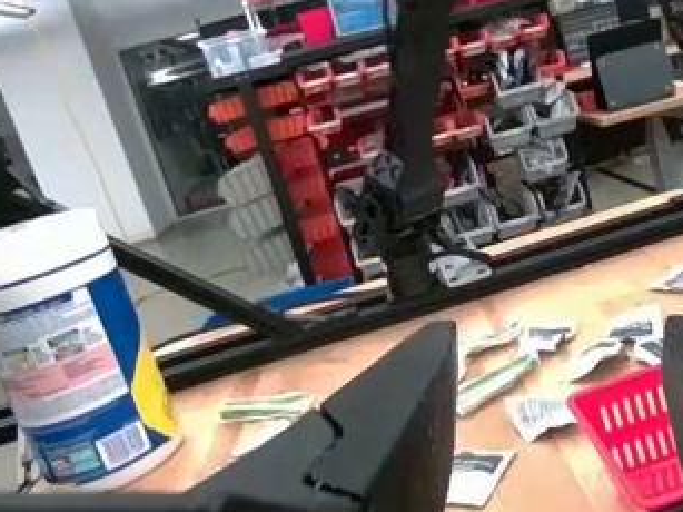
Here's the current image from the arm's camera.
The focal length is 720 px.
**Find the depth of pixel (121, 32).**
529.7 centimetres

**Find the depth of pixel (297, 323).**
77.9 centimetres

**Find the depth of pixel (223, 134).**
295.0 centimetres

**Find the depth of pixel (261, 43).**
283.6 centimetres

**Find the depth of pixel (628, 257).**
72.2 centimetres

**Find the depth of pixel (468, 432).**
50.5 centimetres

